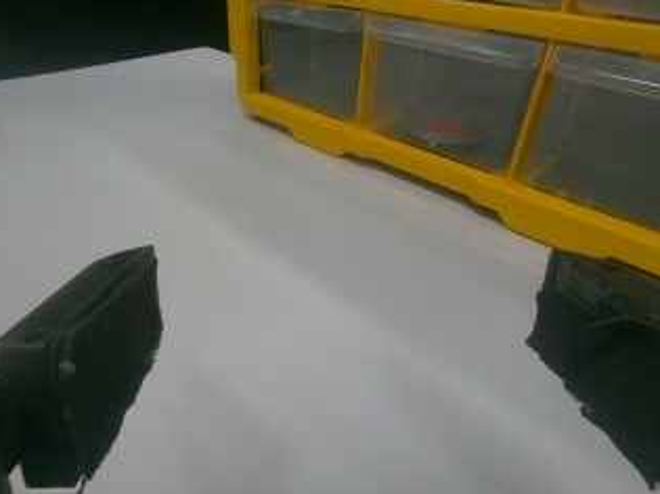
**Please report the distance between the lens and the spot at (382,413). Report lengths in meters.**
0.176 m

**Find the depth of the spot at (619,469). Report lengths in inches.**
6.5 in

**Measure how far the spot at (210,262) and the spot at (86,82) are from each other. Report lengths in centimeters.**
38.7 cm

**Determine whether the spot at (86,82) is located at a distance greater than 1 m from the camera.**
no

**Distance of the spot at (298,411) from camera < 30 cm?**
yes

